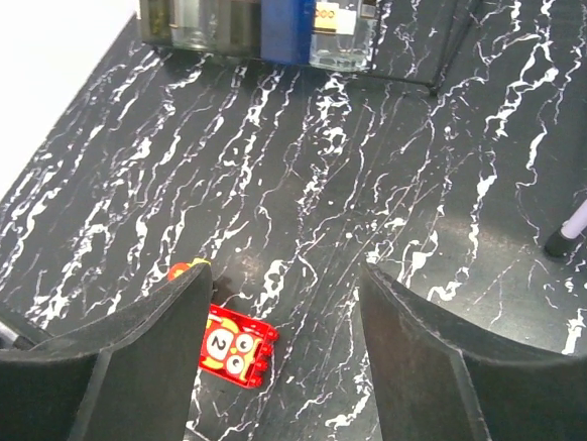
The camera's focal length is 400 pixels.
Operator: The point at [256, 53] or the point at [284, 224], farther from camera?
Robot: The point at [256, 53]
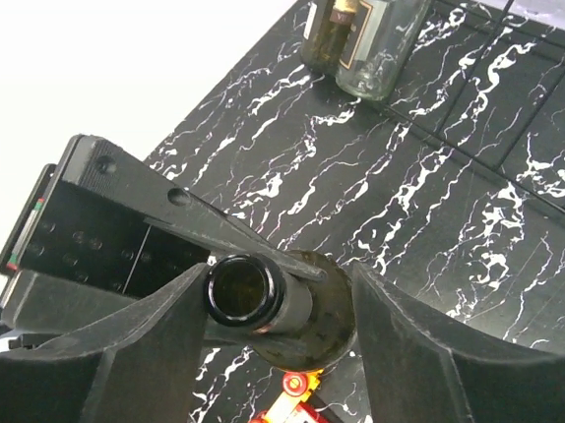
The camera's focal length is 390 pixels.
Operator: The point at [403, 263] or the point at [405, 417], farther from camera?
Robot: The point at [403, 263]
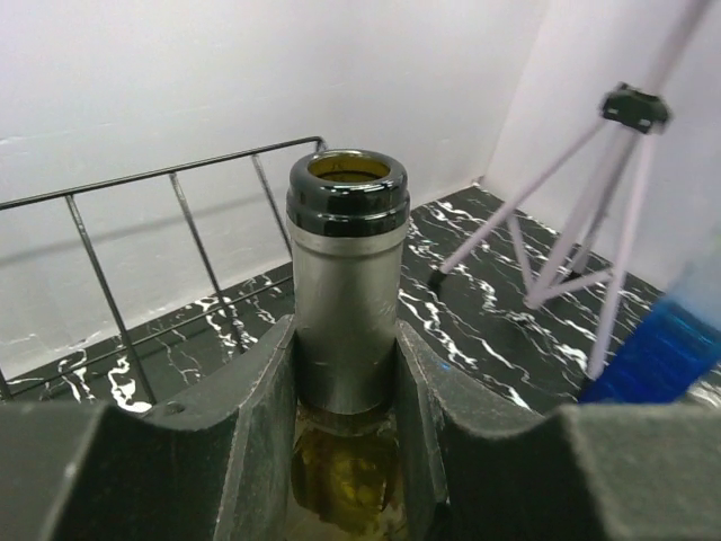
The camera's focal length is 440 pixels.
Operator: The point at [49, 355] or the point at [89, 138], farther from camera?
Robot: The point at [49, 355]
